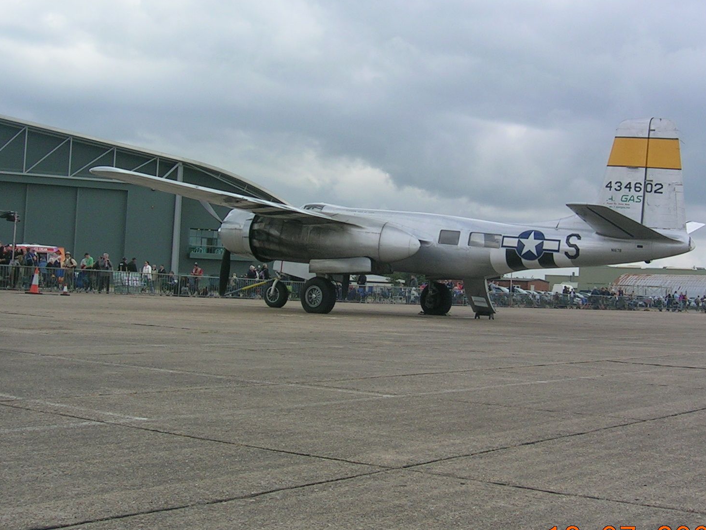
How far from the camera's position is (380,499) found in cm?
424

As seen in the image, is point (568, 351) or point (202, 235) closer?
point (568, 351)

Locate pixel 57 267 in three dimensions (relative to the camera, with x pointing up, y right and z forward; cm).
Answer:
(-10, -1317, 3823)

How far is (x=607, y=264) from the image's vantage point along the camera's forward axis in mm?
23018

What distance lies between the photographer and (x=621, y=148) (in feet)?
76.0

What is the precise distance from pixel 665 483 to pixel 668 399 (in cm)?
383

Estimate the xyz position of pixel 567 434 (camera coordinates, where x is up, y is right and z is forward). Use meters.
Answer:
(-1.26, 1.59, 6.18)

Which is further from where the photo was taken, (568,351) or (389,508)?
(568,351)

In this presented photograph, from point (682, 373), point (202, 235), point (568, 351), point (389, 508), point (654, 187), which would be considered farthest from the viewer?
point (202, 235)

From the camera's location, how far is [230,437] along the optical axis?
568 centimetres

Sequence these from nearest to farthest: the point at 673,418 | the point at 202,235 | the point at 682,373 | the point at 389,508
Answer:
the point at 389,508, the point at 673,418, the point at 682,373, the point at 202,235

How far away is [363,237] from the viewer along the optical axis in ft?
79.0

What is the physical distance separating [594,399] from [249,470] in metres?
4.47

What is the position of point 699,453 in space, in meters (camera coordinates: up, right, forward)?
(-1.28, 2.36, 5.60)

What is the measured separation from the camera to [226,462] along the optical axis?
4.95 metres

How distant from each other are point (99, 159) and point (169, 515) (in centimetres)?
5754

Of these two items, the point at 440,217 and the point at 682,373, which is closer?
the point at 682,373

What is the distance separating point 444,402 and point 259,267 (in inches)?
1952

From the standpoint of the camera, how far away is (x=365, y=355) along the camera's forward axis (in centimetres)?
1187

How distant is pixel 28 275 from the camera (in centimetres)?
3681

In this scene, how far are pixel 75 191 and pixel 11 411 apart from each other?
54.4 meters

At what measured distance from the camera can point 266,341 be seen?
13492mm

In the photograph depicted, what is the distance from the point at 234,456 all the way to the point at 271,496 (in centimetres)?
93
